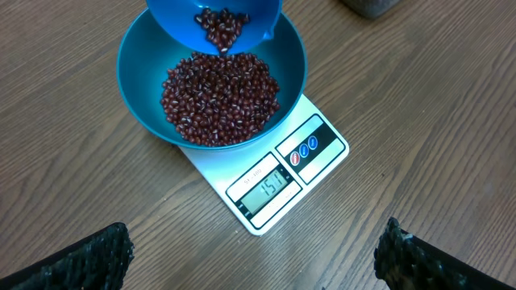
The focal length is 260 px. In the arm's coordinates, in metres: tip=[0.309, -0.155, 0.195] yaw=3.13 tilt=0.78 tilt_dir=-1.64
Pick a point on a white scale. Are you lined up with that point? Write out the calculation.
White scale: pixel (262, 174)
Spot straight below the gripper: (248, 234)
Gap right in the image ≈ 0.014 m
Gap up in the image ≈ 0.063 m
Image right, in the arm's axes = (cos(yaw), sin(yaw)) = (cos(3.13), sin(3.13)) = (-1.000, 0.012)
Image up, in the arm's axes = (-sin(yaw), cos(yaw)) = (-0.012, -1.000)
Move = gap right × image right + gap up × image up = 0.014 × (-1.000, 0.012) + 0.063 × (-0.012, -1.000) = (-0.015, -0.063) m
Goal = tip + move = (0.309, -0.155) + (-0.015, -0.063) = (0.294, -0.218) m
Length of the move = √((-0.015)² + (-0.063)²) = 0.065 m
Lined up (within 0.02 m)? 0.065 ≥ 0.02, so no
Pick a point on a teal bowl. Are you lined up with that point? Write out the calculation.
Teal bowl: pixel (151, 52)
Spot straight below the gripper: (248, 234)
Gap right in the image ≈ -0.104 m
Gap up in the image ≈ 0.175 m
Image right, in the arm's axes = (cos(yaw), sin(yaw)) = (cos(3.13), sin(3.13)) = (-1.000, 0.012)
Image up, in the arm's axes = (-sin(yaw), cos(yaw)) = (-0.012, -1.000)
Move = gap right × image right + gap up × image up = -0.104 × (-1.000, 0.012) + 0.175 × (-0.012, -1.000) = (0.102, -0.176) m
Goal = tip + move = (0.309, -0.155) + (0.102, -0.176) = (0.411, -0.331) m
Length of the move = √(0.102² + (-0.176)²) = 0.203 m
Lined up (within 0.02 m)? 0.203 ≥ 0.02, so no
